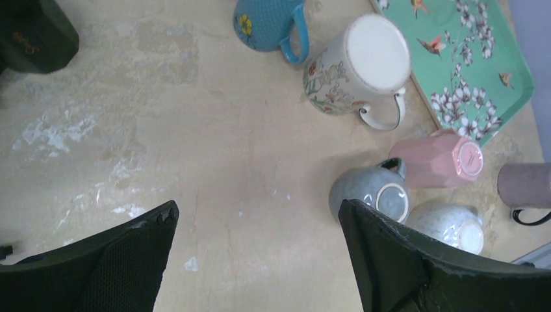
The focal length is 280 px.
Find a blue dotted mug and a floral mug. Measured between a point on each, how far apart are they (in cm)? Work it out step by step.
Blue dotted mug: pixel (266, 19), depth ≈ 33.4 cm
Floral mug: pixel (358, 71), depth ≈ 32.0 cm
Gap across the image ≈ 12.6 cm
Depth gap = 33.4 − 32.0 = 1.4 cm
Distance = √(gap across the image² + depth gap²) = √(12.6² + 1.4²) = 12.7 cm
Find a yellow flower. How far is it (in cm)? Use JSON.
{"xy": [245, 24], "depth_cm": 35.5}
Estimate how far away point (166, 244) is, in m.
0.133
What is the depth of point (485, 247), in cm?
52.6
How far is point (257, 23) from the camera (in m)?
0.343
